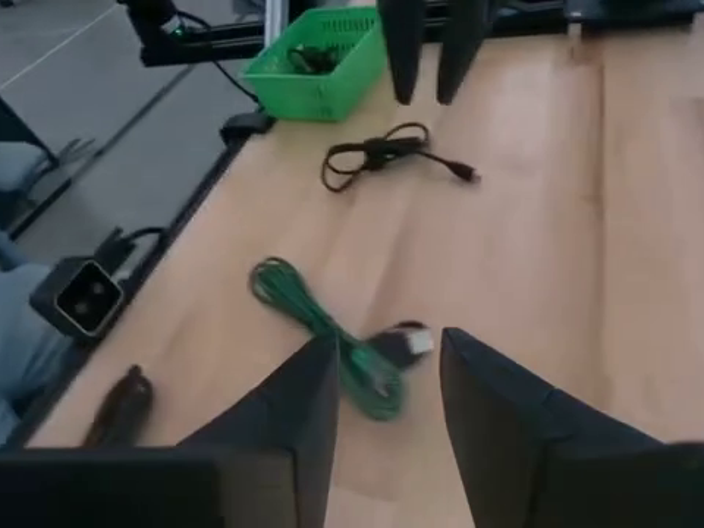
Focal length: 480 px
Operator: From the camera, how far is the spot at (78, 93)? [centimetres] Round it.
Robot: around 302 centimetres
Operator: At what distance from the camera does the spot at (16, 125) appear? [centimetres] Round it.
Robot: around 235 centimetres
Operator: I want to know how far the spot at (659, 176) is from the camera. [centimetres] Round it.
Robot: around 34 centimetres
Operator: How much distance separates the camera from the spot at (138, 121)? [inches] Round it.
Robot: around 100 inches
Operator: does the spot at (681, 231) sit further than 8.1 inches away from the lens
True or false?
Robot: true
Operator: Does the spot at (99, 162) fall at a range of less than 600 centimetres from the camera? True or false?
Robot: true
